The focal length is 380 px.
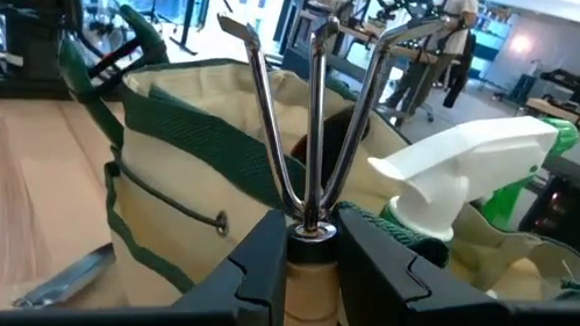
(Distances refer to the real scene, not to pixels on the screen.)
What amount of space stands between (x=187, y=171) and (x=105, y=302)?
126mm

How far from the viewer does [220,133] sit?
5.60 inches

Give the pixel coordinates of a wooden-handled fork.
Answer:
(313, 133)

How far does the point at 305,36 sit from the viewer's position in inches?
151.26

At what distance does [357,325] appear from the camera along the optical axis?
0.083 meters

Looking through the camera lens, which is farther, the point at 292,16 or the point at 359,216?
the point at 292,16

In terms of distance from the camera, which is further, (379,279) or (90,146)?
(90,146)

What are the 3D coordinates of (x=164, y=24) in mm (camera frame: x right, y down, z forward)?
(-1430, -1575, 4254)

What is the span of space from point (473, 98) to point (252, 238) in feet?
16.246

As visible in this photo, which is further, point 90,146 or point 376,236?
point 90,146

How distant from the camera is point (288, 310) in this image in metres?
0.097

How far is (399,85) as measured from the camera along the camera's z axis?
11.880ft

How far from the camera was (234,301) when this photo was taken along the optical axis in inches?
2.32

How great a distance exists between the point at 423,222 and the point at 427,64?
3.620m

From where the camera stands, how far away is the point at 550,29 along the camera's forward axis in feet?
13.165

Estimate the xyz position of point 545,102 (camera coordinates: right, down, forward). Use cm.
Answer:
(166.5, -39.4, 246.5)

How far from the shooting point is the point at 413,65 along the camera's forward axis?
11.521ft

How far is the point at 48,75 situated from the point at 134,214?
1.171 ft
